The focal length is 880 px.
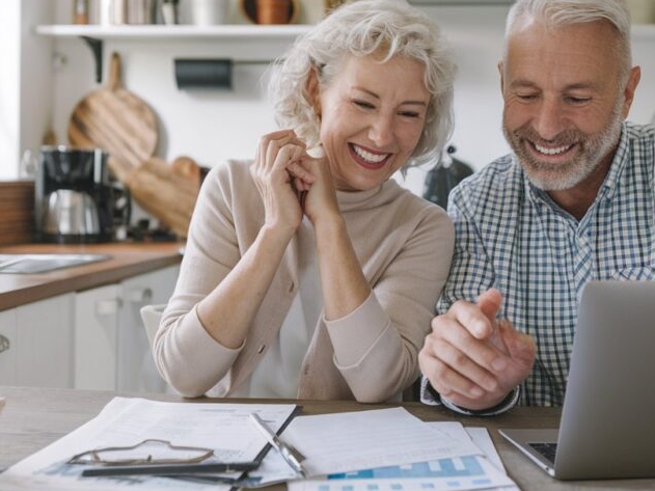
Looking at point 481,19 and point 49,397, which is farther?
point 481,19

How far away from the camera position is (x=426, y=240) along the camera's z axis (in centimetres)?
153

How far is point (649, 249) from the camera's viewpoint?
1.52 m

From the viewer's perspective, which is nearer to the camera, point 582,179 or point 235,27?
point 582,179

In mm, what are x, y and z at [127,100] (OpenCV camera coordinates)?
(-792, -578, 3566)

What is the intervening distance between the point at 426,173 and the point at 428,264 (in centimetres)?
188

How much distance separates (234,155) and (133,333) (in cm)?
105

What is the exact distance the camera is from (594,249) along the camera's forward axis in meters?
1.54

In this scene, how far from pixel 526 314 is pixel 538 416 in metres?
0.43

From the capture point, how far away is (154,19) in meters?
3.46

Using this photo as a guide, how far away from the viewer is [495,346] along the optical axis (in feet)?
3.70

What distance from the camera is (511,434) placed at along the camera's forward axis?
3.34 feet

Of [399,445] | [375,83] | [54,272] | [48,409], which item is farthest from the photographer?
[54,272]

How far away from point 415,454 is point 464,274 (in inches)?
26.0

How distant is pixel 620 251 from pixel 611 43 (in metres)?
0.37

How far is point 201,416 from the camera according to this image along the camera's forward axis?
3.51ft

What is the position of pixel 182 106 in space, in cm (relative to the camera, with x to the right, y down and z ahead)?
(-57, -55, 355)

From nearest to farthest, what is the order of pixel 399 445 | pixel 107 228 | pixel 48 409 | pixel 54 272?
pixel 399 445
pixel 48 409
pixel 54 272
pixel 107 228

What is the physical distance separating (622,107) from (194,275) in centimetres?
82

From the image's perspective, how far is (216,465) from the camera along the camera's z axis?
2.81 feet

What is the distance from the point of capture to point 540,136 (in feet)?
5.01

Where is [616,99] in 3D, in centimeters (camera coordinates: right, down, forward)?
(52, -26, 155)

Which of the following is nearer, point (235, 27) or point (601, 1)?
point (601, 1)
